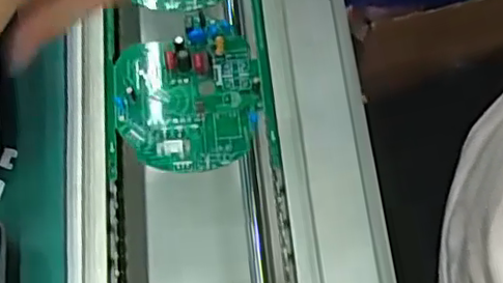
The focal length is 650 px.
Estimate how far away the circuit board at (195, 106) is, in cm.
37.3
